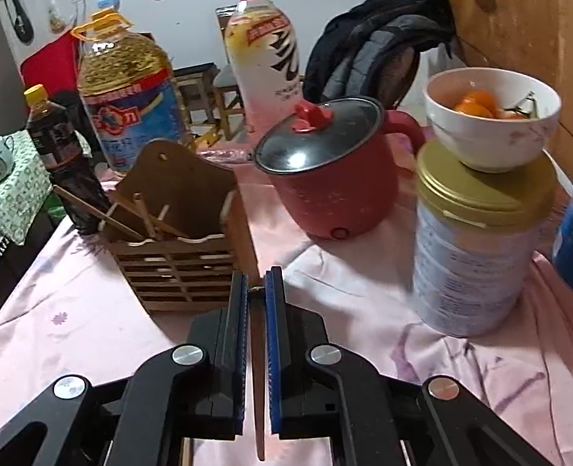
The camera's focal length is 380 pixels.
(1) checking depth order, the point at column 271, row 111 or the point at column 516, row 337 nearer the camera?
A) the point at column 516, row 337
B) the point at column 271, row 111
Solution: A
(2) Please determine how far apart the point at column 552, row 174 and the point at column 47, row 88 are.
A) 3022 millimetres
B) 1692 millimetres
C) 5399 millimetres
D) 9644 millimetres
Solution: A
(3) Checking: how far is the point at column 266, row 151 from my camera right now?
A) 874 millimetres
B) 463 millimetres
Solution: B
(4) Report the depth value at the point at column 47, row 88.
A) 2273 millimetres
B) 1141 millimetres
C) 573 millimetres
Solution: A
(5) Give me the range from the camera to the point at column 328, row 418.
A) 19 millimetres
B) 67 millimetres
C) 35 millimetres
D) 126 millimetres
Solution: B
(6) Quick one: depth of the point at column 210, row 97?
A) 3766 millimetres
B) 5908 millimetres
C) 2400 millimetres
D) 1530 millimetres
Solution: C
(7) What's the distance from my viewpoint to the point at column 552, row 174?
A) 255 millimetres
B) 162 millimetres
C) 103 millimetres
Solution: A
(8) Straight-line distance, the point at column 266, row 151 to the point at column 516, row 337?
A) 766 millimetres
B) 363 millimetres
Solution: B
